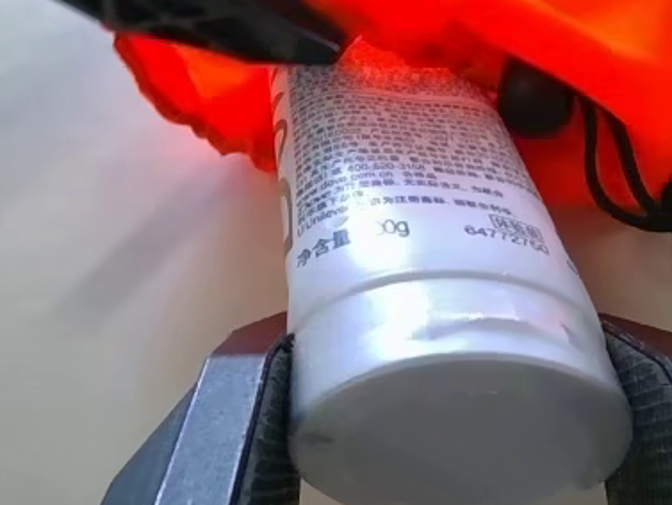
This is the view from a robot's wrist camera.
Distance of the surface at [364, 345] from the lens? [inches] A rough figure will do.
3 in
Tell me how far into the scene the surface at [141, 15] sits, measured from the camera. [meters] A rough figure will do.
0.14 m
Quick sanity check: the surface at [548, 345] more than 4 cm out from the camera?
yes
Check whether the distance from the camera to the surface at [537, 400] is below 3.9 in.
yes
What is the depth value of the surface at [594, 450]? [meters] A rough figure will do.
0.08 m
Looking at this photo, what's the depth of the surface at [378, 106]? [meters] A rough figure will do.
0.12 m
